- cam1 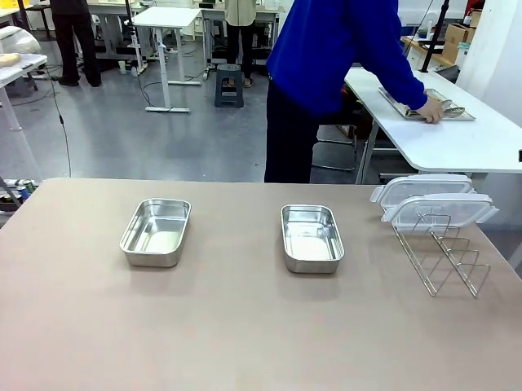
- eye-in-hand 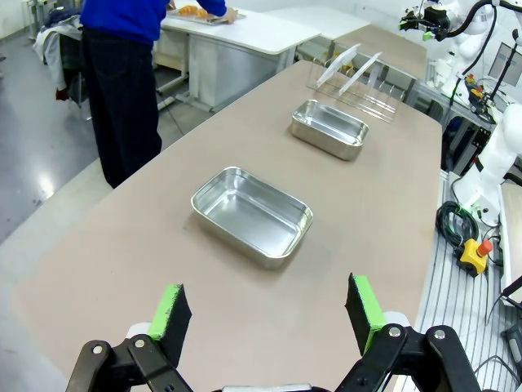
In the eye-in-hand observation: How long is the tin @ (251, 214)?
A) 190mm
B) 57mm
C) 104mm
A)
